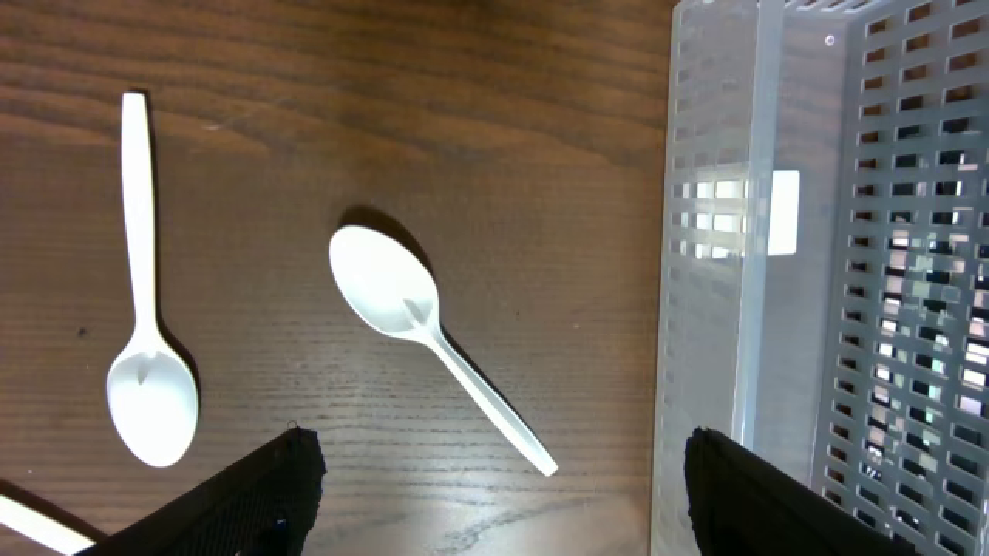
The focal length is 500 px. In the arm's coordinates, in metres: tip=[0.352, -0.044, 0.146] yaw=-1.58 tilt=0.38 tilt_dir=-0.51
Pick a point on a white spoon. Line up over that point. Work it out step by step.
White spoon: at (435, 340)
Where the gripper would land: (435, 310)
Gap right in the image ~ 0.000 m
Gap up in the image ~ -0.016 m
Image right, in the arm's axes = (cos(yaw), sin(yaw)) = (cos(-1.58), sin(-1.58)) = (-0.009, -1.000)
Image up, in the arm's axes = (-sin(yaw), cos(yaw)) = (1.000, -0.009)
Move = gap right * image right + gap up * image up = 0.000 * (-0.009, -1.000) + (-0.016) * (1.000, -0.009) = (-0.016, 0.000) m
Goal = tip + move = (0.352, -0.044) + (-0.016, 0.000) = (0.336, -0.044) m
Distance to move = sqrt((-0.016)**2 + 0.000**2) = 0.016 m
Lined up already (within 0.02 m)? 0.016 < 0.02, so yes
